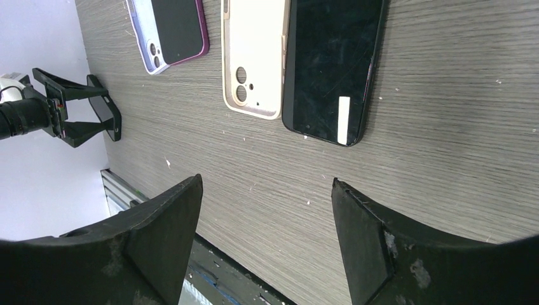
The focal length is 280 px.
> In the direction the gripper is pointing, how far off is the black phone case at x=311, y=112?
3.1 inches along the approach axis.
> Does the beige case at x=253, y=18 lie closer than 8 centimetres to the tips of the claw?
nope
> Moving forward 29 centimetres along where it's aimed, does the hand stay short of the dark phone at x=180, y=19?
nope
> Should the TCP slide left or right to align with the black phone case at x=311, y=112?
Confirmed: right.
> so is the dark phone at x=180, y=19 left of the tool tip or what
yep
